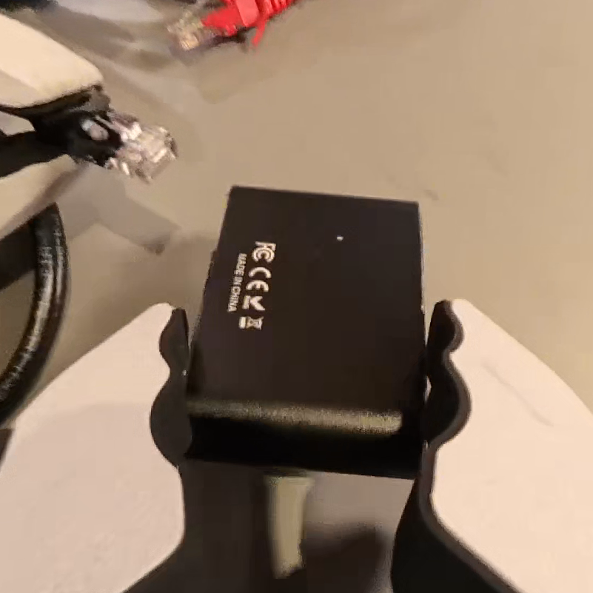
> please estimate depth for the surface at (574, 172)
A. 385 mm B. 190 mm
B. 190 mm
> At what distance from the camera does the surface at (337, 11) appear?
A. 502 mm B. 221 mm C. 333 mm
B. 221 mm
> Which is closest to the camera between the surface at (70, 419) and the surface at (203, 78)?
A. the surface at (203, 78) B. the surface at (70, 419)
B. the surface at (70, 419)
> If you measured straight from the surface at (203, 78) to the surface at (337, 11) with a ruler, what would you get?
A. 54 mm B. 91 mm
A. 54 mm
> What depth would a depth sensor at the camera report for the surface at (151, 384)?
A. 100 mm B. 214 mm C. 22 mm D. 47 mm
A. 100 mm
